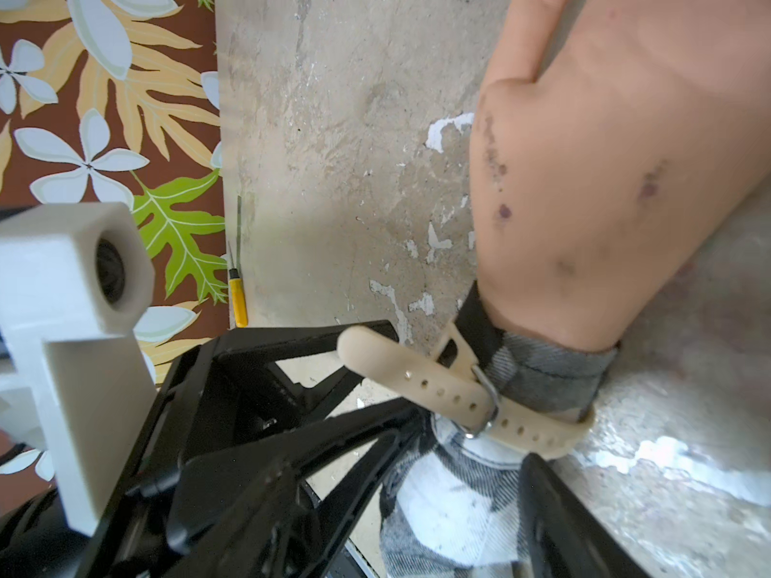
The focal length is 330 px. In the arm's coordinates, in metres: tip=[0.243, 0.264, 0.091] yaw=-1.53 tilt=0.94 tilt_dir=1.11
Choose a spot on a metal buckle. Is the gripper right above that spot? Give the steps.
Metal buckle: pixel (481, 430)
Spot straight below the gripper: (462, 443)
Offset right in the picture ~ 0.008 m
Offset up in the picture ~ 0.008 m
Picture right, in the arm's axes = (cos(yaw), sin(yaw)) = (cos(-1.53), sin(-1.53)) = (0.041, -0.999)
Picture up, in the arm's axes = (-sin(yaw), cos(yaw)) = (0.999, 0.041)
Move = offset right * picture right + offset up * picture up = 0.008 * (0.041, -0.999) + 0.008 * (0.999, 0.041) = (0.008, -0.008) m
Target = tip + move = (0.243, 0.264) + (0.008, -0.008) = (0.251, 0.256) m
Length of the move = sqrt(0.008**2 + (-0.008)**2) = 0.011 m
Lined up (within 0.02 m)? 0.011 < 0.02, so yes
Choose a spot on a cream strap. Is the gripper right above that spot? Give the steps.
Cream strap: pixel (445, 390)
Spot straight below the gripper: (462, 443)
Offset right in the picture ~ 0.003 m
Offset up in the picture ~ 0.021 m
Picture right, in the arm's axes = (cos(yaw), sin(yaw)) = (cos(-1.53), sin(-1.53)) = (0.041, -0.999)
Picture up, in the arm's axes = (-sin(yaw), cos(yaw)) = (0.999, 0.041)
Move = offset right * picture right + offset up * picture up = 0.003 * (0.041, -0.999) + 0.021 * (0.999, 0.041) = (0.021, -0.002) m
Target = tip + move = (0.243, 0.264) + (0.021, -0.002) = (0.264, 0.262) m
Length of the move = sqrt(0.021**2 + (-0.002)**2) = 0.021 m
Lined up (within 0.02 m)? 0.021 >= 0.02, so no
